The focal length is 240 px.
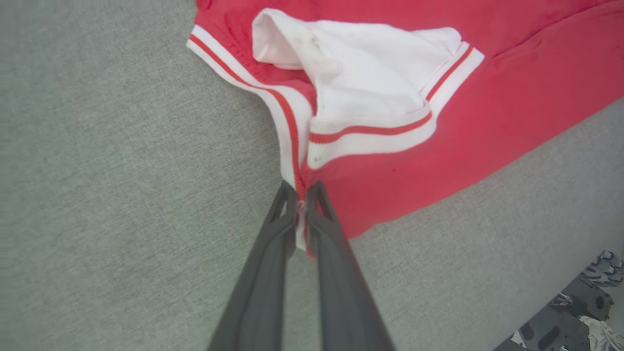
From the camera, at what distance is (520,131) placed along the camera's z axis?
0.564 feet

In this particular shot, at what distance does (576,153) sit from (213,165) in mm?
293

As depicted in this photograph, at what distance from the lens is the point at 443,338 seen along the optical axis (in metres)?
0.169

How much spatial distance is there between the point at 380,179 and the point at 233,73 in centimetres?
11.5

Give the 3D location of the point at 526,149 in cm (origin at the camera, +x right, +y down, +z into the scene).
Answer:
(16.5, -1.3, 17.8)

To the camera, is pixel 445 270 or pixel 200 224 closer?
pixel 200 224

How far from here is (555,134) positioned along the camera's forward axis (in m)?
0.184

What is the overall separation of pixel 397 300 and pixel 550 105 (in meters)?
0.188

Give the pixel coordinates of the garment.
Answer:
[390,88]

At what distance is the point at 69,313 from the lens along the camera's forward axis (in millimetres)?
127

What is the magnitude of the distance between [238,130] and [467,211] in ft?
0.555

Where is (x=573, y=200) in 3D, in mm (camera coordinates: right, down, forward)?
(226, 29, 193)

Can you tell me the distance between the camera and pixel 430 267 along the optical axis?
6.46 inches

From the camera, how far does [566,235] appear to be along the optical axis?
192 mm

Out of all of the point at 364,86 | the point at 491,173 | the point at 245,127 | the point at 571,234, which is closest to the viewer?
the point at 364,86

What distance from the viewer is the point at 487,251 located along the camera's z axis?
0.173 meters

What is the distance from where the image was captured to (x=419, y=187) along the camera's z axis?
157mm

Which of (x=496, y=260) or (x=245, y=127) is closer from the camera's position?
(x=245, y=127)
